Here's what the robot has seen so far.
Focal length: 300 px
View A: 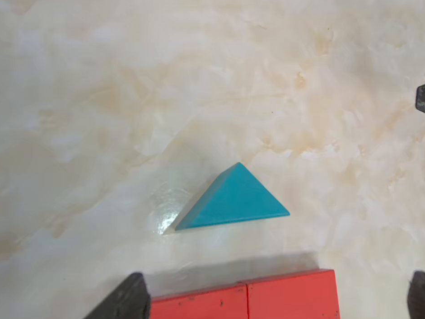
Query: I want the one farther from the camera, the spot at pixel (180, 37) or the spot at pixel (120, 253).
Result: spot at pixel (180, 37)
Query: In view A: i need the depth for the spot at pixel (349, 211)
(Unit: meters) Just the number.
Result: 0.219
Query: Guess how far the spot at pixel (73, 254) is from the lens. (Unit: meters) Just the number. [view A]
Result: 0.165
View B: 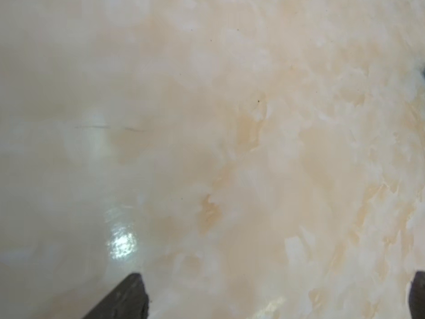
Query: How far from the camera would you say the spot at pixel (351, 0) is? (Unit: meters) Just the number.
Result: 0.258
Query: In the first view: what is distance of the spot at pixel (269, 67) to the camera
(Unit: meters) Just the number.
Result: 0.224
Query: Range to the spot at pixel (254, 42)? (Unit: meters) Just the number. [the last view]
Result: 0.194
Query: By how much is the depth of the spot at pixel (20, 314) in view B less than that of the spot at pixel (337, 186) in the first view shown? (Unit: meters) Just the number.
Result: 0.096
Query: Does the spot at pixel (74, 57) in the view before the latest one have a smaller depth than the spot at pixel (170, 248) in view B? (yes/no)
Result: No
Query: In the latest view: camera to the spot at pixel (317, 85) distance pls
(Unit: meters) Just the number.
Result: 0.210
